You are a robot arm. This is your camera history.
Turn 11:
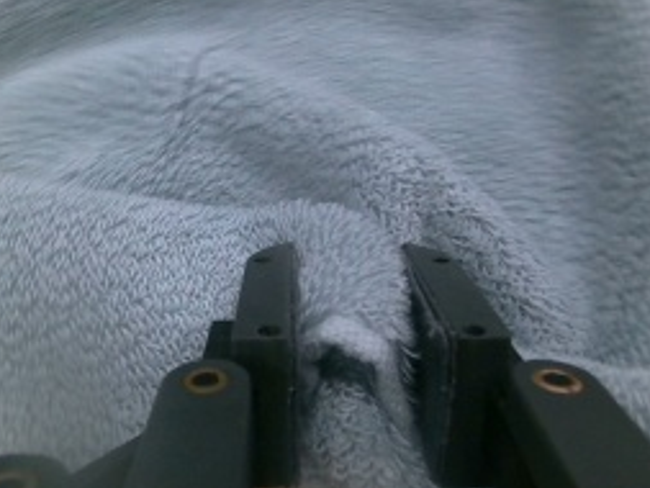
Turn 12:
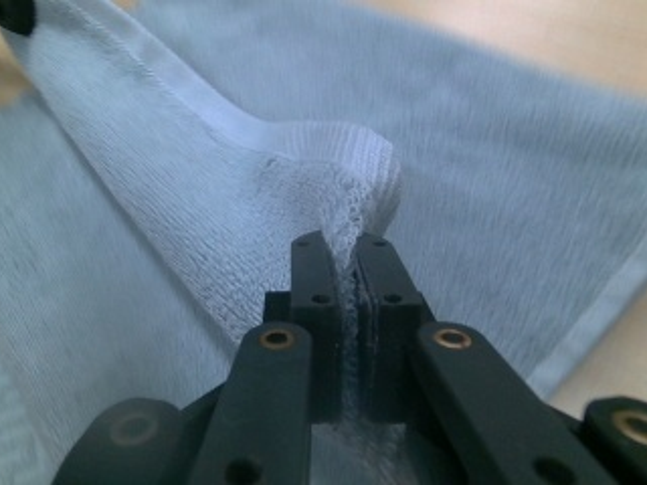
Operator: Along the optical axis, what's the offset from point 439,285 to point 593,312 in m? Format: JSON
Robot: {"estimate_m": -0.023}
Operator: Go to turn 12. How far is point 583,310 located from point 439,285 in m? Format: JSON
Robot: {"estimate_m": 0.047}
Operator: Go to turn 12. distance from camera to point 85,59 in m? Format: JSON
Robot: {"estimate_m": 0.240}
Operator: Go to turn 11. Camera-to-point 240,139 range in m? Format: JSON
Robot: {"estimate_m": 0.117}
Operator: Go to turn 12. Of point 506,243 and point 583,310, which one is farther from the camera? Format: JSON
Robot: {"estimate": "point 506,243"}
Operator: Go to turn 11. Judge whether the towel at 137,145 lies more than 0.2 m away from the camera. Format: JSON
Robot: {"estimate": false}
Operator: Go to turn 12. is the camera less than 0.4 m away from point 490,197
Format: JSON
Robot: {"estimate": true}
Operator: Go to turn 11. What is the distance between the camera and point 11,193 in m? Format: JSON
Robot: {"estimate_m": 0.110}
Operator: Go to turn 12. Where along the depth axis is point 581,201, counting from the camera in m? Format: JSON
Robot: {"estimate_m": 0.174}
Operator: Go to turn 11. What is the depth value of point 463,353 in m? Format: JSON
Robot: {"estimate_m": 0.074}
